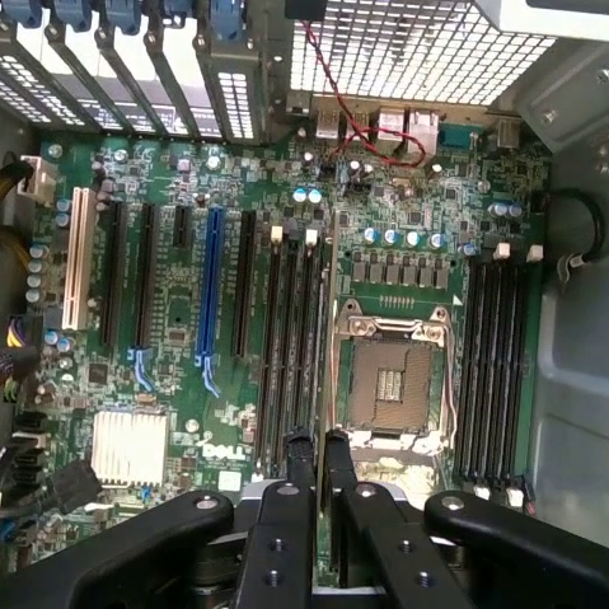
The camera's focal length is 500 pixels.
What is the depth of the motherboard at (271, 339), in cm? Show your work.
True size ≈ 30.8 cm
Edges: (43, 346), (536, 333)
Size in pixels = √((536 - 43)² + (346 - 333)²) = 493 px
Depth = focal length · true size / size in pixels = 500 · 30.8 / 493 = 31.2 cm
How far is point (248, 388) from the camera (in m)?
0.313
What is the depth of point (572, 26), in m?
0.180
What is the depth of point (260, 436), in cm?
31.0
